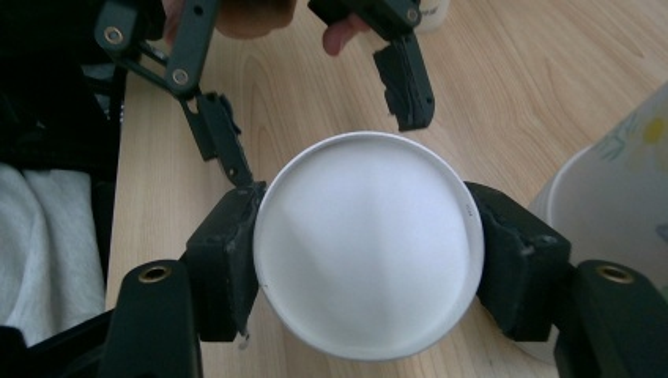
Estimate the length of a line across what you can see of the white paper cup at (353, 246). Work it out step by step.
Real span ≈ 5.3 cm
Edge pixels: (254, 246), (482, 246)
Span in the image = 482 - 254 = 228 px
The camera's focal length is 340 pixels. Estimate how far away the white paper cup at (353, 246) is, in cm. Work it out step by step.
Distance = focal length × real span / span in the image = 340 × 5.3 / 228 = 7.9 cm
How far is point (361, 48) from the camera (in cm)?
29.9
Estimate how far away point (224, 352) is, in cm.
20.0
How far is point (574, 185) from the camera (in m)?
0.102
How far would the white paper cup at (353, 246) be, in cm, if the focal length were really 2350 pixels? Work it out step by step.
Distance = focal length × real span / span in the image = 2350 × 5.3 / 228 = 54.6 cm
